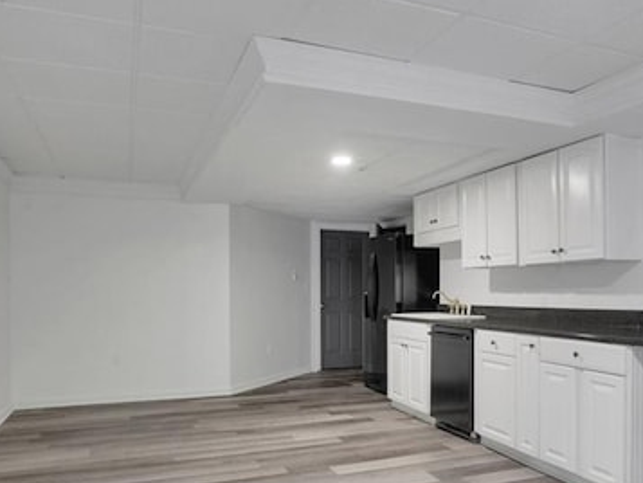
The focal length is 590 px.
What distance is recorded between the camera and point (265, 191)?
6.07 metres

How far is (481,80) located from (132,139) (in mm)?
2699

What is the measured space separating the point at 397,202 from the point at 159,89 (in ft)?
12.5

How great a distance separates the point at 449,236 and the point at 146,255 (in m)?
3.24

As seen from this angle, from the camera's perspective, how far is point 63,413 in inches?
228

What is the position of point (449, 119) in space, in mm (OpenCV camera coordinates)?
(730, -683, 3326)

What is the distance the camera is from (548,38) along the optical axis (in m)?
2.67

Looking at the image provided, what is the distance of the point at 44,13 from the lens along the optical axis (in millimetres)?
2635

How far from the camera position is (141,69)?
10.5 ft

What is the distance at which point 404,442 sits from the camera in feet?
14.5

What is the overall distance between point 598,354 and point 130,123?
3.33 metres

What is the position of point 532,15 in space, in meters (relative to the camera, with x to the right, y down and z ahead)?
(0.89, -0.94, 2.46)

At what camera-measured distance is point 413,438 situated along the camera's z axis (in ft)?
14.8

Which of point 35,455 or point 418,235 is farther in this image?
point 418,235

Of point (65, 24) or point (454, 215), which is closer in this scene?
point (65, 24)

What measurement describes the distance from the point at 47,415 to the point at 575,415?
476cm

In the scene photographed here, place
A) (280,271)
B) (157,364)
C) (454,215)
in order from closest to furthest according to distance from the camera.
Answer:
(454,215), (157,364), (280,271)

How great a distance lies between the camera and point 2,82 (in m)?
3.47

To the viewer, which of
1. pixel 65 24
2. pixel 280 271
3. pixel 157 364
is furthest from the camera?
pixel 280 271

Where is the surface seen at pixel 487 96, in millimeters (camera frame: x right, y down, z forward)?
(911, -788, 3198)

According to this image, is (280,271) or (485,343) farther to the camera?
(280,271)

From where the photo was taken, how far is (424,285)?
6324mm

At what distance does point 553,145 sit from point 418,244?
7.64 ft
